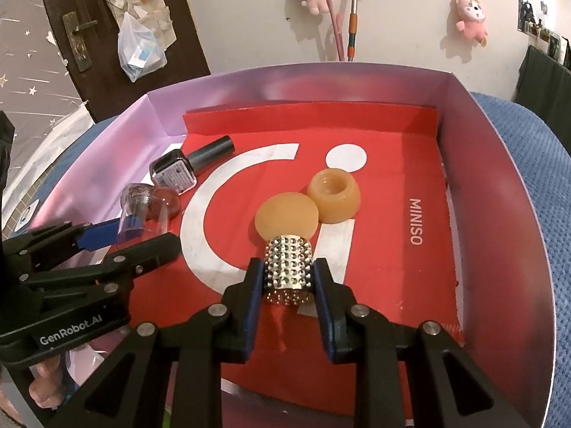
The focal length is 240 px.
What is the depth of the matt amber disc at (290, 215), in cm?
14.5
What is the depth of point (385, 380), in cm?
4.6
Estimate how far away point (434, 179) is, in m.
0.151
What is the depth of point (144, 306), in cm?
13.3
